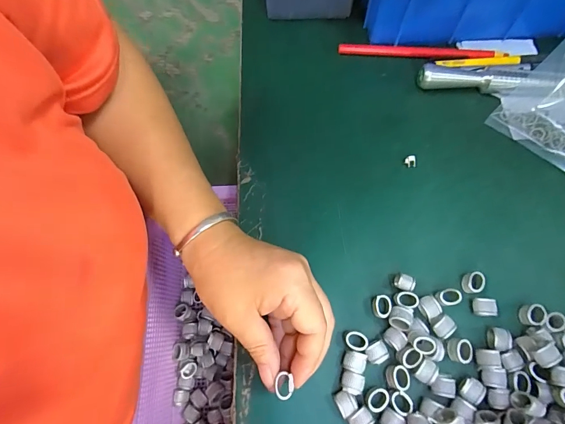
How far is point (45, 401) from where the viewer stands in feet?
0.483

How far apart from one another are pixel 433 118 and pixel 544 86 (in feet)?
0.345

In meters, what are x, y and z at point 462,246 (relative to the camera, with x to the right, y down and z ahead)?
(0.151, 0.029, 0.287)

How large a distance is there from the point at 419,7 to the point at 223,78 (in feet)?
3.451

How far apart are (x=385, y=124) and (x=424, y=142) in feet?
0.127

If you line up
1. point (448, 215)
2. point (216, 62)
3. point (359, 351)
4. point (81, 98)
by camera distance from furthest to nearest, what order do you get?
point (216, 62) > point (448, 215) > point (359, 351) > point (81, 98)

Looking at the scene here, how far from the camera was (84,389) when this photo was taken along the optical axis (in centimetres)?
17.3

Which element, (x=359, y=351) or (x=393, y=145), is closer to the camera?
(x=359, y=351)

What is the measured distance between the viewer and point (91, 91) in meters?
0.215

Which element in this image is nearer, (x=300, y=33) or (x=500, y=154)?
(x=500, y=154)

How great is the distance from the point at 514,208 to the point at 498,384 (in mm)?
143

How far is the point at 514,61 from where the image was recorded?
13.13 inches

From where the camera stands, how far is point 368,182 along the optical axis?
30.6 centimetres

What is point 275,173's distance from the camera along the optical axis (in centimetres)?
31.4

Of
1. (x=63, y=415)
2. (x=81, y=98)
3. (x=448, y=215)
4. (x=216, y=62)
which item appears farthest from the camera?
(x=216, y=62)

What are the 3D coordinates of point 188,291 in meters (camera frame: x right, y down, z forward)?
(-0.101, 0.086, 0.370)

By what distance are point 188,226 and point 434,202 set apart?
0.682 ft

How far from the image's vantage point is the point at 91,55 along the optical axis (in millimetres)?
196

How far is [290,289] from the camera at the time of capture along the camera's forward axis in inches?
8.36

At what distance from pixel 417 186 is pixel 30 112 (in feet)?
0.909

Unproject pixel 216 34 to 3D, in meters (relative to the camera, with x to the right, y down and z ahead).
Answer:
(-0.254, -0.682, 1.317)

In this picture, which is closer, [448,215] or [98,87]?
[98,87]

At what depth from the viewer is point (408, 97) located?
335 mm
